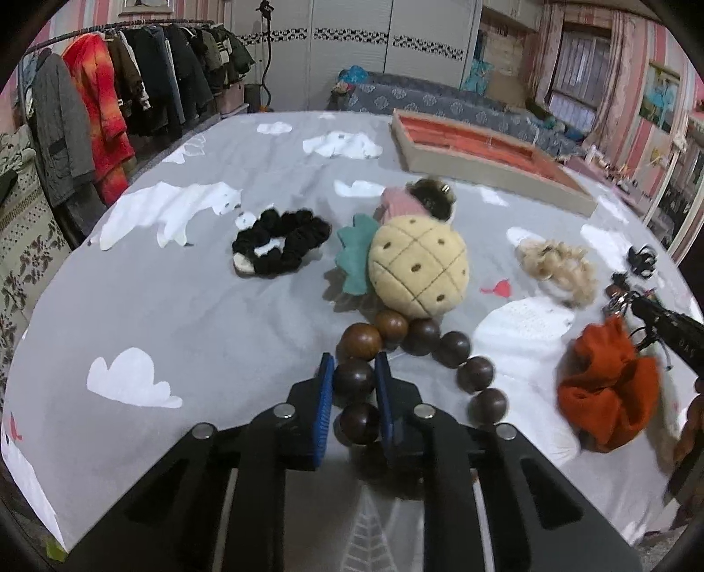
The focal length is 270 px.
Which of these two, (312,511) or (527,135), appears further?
(527,135)

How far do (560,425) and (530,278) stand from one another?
12.6 centimetres

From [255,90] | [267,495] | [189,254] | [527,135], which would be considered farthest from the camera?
[255,90]

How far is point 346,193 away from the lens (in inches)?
9.85

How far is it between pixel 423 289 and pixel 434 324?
0.071ft

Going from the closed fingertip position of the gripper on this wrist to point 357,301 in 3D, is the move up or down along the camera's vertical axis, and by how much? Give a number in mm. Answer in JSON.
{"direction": "up", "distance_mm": 27}

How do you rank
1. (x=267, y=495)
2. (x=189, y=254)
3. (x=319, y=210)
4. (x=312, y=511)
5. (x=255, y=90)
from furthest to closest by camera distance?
(x=255, y=90)
(x=319, y=210)
(x=189, y=254)
(x=312, y=511)
(x=267, y=495)

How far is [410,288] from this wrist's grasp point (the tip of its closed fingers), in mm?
45

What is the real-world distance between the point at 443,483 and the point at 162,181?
0.368m

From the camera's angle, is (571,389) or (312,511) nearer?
(312,511)

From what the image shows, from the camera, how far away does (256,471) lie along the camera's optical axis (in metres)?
0.049

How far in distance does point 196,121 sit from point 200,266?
88.29 inches

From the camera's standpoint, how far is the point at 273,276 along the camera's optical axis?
17.1 cm

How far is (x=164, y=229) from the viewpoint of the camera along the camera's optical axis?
0.196 metres

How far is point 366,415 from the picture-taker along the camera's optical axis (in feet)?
0.329

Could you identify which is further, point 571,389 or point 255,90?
point 255,90

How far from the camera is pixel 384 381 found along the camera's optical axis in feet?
0.308

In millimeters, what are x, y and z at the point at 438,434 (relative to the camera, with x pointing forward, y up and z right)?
(63, -40, 23)

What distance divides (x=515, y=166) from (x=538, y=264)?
314 mm

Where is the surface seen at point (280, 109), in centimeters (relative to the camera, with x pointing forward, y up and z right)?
(287.5, 233.1, -92.9)

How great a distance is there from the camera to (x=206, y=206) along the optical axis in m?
0.221

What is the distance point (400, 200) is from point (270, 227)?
9.7 cm

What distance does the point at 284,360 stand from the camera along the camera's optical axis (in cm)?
13.5

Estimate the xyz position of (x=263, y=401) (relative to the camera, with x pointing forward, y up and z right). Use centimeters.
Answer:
(11.9, -5.5, -4.3)

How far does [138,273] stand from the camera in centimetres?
16.1

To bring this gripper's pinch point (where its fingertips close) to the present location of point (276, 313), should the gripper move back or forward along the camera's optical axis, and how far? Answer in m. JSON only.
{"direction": "forward", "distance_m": 0.023}

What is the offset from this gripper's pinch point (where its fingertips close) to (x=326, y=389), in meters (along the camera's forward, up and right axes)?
(-0.041, 0.000, -0.009)
